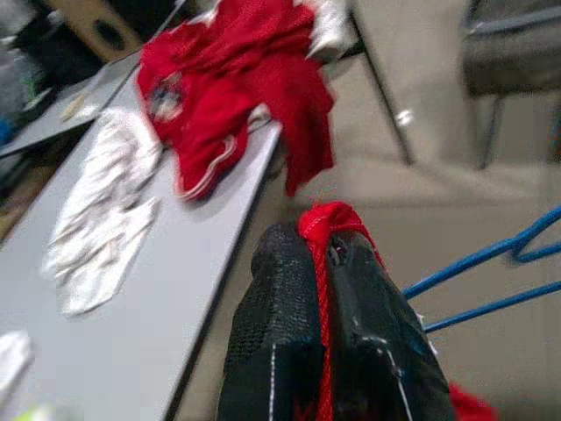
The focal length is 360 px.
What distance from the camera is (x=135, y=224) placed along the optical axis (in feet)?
1.73

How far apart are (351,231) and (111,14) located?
1346 mm

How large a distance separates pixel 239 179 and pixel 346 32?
28.5 cm

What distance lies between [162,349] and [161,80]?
0.42m

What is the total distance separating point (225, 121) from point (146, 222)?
18.8 centimetres

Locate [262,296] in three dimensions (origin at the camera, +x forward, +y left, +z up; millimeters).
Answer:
(64, 4, -15)

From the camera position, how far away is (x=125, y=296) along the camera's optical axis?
17.75 inches

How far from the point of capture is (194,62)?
0.54 m

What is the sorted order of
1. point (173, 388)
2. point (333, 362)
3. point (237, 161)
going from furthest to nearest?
1. point (237, 161)
2. point (173, 388)
3. point (333, 362)

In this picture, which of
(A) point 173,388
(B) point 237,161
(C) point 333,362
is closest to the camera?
(C) point 333,362

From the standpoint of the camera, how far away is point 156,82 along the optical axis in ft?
1.93

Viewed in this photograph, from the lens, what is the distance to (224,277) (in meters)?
0.39

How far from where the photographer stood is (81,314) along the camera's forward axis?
480 mm

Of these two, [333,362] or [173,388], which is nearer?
[333,362]

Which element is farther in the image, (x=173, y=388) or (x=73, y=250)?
(x=73, y=250)

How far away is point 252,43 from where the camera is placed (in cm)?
50.7

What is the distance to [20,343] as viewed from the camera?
0.51 m

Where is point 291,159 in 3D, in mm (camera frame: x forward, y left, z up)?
(519, -11, 75)

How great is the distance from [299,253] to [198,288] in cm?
34.2

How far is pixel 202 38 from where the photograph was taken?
574mm

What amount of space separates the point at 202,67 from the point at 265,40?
0.10 meters

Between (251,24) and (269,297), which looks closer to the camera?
(269,297)

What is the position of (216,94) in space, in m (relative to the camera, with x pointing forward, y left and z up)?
(0.512, 0.097, 0.167)
